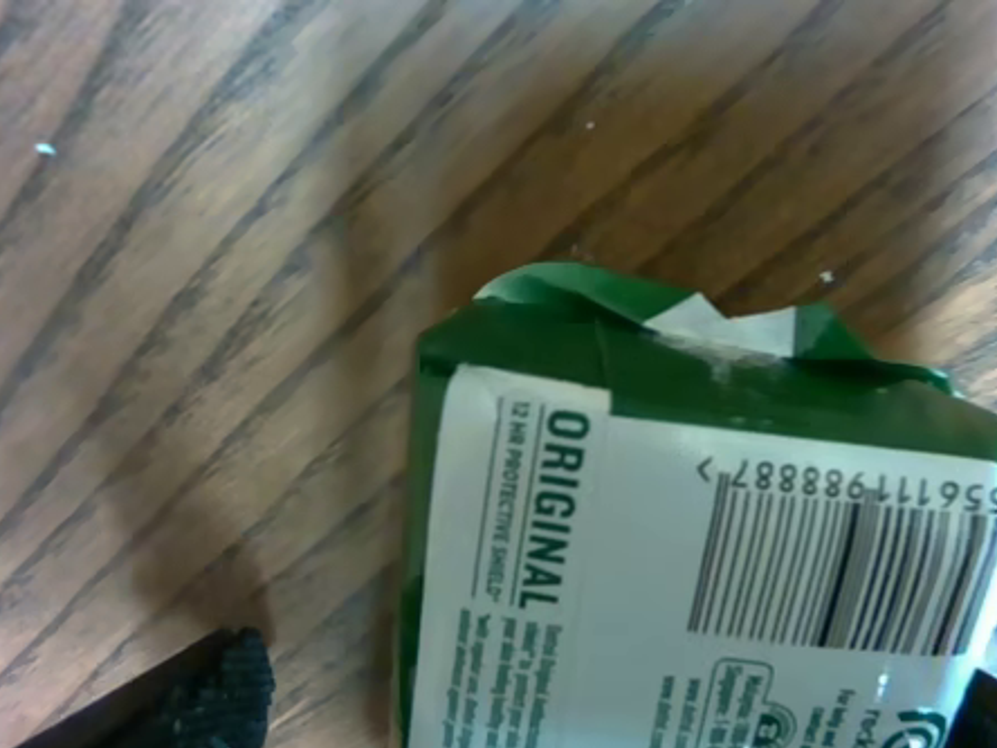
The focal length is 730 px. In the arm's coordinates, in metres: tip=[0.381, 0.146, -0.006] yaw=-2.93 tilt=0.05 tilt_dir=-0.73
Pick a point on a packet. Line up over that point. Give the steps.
Packet: at (744, 607)
Where the gripper would land: (556, 644)
Gap right in the image ~ 0.016 m
Gap up in the image ~ 0.029 m
Image right, in the arm's axes = (cos(yaw), sin(yaw)) = (cos(-2.93), sin(-2.93)) = (-0.978, -0.210)
Image up, in the arm's axes = (-sin(yaw), cos(yaw)) = (0.210, -0.978)
Move = gap right * image right + gap up * image up = 0.016 * (-0.978, -0.210) + 0.029 * (0.210, -0.978) = (-0.010, -0.032) m
Goal = tip + move = (0.381, 0.146) + (-0.010, -0.032) = (0.371, 0.114) m
Distance to move = sqrt((-0.010)**2 + (-0.032)**2) = 0.034 m
Lined up before moving (within 0.02 m)? 0.034 >= 0.02, so no
